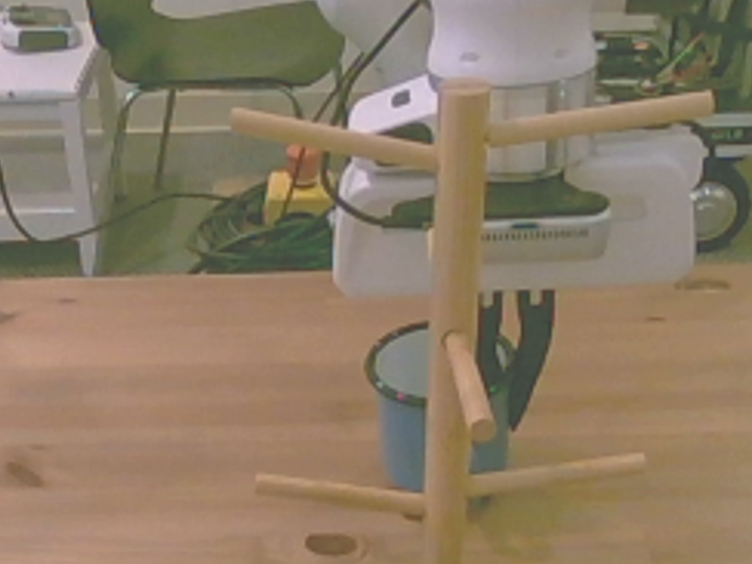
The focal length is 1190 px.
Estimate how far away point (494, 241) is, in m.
0.65
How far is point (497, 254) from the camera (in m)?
0.65
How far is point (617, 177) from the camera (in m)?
0.63
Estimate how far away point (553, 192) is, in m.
0.63
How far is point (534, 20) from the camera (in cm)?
56.9
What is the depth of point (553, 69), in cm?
58.0
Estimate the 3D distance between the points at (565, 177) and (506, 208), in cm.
3.4
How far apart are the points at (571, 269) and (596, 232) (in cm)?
2.4
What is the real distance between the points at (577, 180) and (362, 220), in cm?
11.5
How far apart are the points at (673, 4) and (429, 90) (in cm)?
15.0
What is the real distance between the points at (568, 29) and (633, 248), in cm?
13.0
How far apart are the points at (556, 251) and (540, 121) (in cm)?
8.6
